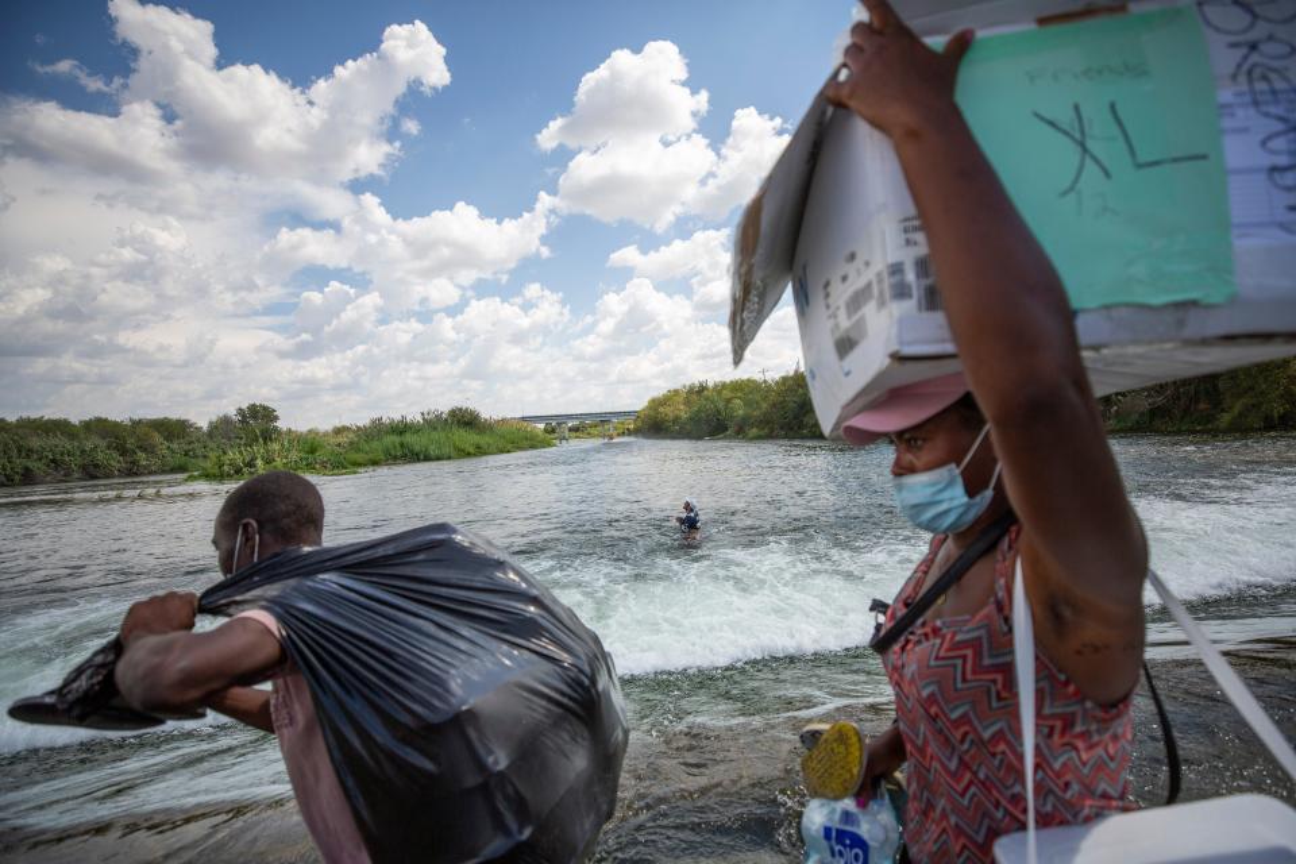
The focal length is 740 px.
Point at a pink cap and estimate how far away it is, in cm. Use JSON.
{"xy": [905, 408], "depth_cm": 109.8}
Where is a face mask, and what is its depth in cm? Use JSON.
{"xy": [942, 496], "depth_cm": 110.9}
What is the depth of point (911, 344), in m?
1.039
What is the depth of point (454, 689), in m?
1.202
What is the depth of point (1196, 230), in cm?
103.3
